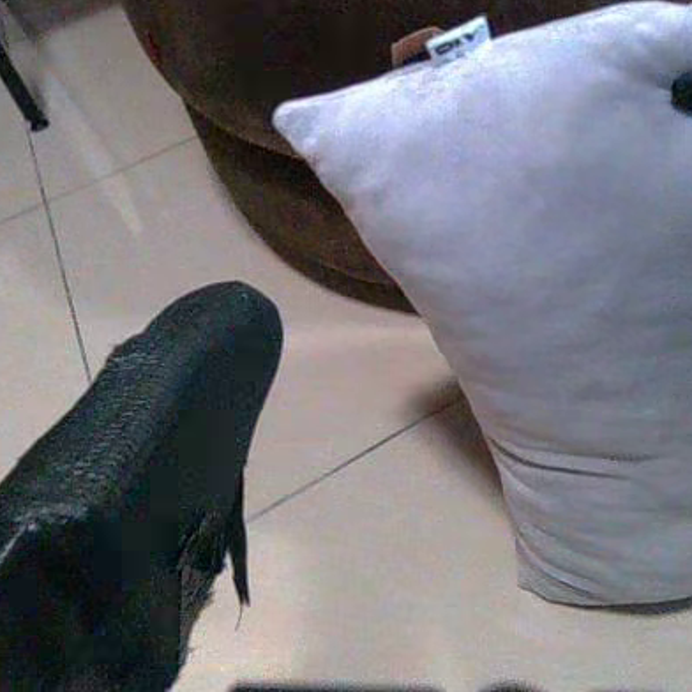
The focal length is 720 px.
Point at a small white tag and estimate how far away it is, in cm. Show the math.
Position in the image: (461, 39)
Endpoints: (429, 55), (489, 28)
Span in pixels = √((489 - 429)² + (55 - 28)²) = 66 px
Actual span ≈ 3.0 cm
Depth = focal length × actual span / span in pixels = 720 × 3.0 / 66 = 32.7 cm
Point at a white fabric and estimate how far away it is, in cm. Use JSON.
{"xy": [576, 232], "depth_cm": 32.5}
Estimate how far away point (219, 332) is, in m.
0.078
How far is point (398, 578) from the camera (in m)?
0.511
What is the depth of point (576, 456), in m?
0.405
